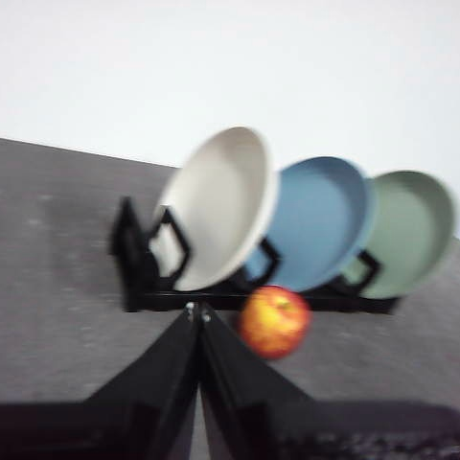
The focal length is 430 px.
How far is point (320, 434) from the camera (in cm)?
5.2
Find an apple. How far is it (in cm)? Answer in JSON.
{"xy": [274, 316], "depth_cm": 43.8}
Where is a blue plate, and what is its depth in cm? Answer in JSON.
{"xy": [323, 218], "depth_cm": 56.0}
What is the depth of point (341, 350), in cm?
52.7
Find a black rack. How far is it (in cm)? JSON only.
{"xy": [149, 291], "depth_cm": 47.5}
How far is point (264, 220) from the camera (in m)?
0.420
